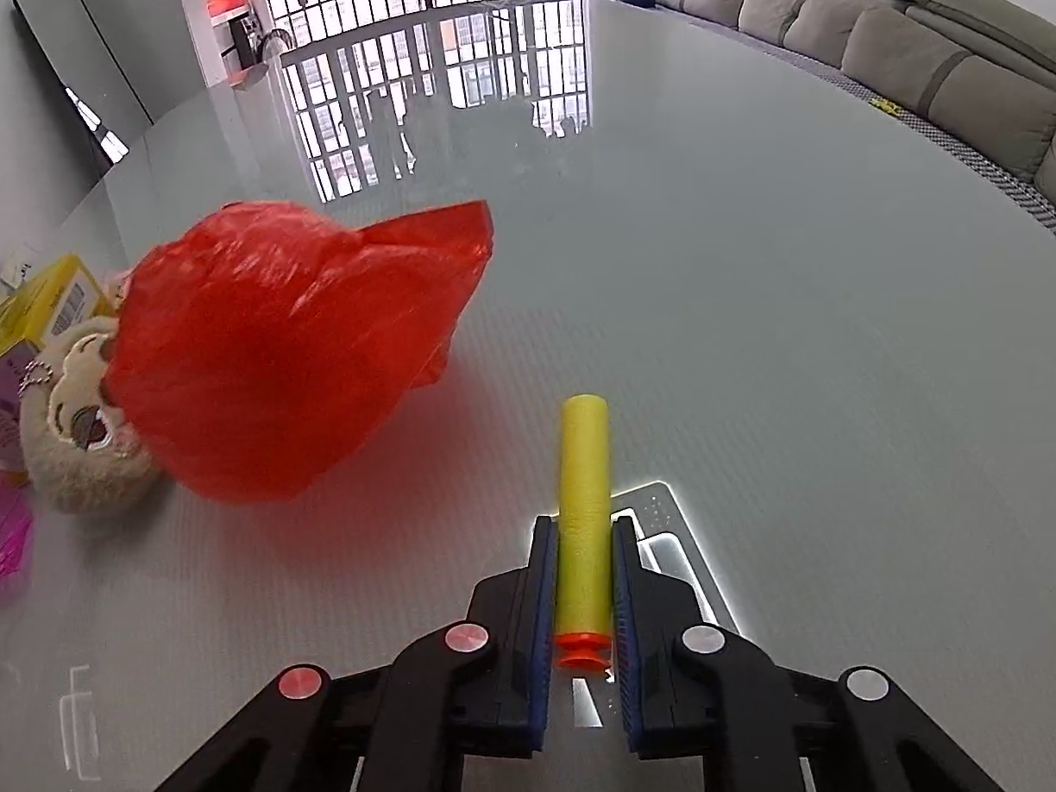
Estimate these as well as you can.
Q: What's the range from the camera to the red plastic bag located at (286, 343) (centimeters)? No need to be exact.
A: Around 9 centimeters.
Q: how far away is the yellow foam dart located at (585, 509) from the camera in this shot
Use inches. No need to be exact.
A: That's 5 inches.
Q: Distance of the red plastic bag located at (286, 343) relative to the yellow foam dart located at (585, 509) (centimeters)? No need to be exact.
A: About 7 centimeters.
